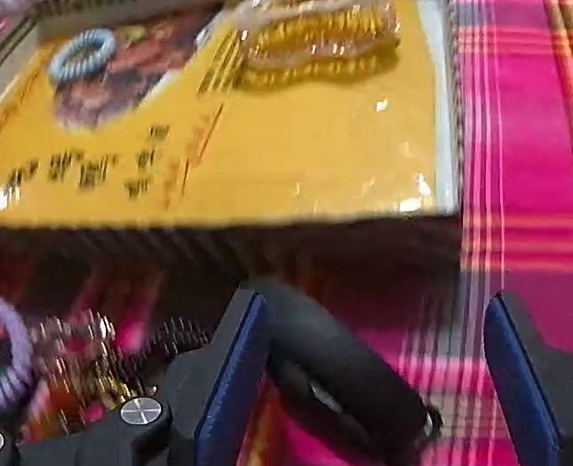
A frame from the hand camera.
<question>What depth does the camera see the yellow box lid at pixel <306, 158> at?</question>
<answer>9.6 inches.</answer>
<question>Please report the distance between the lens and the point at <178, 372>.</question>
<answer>3.8 inches.</answer>
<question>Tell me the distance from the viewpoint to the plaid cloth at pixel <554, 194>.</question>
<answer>7.9 inches.</answer>
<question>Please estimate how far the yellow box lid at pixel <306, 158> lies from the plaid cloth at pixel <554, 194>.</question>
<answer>4.3 inches.</answer>
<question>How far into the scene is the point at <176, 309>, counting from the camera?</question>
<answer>8.3 inches.</answer>
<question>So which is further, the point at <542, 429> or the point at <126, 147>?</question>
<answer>The point at <126, 147>.</answer>
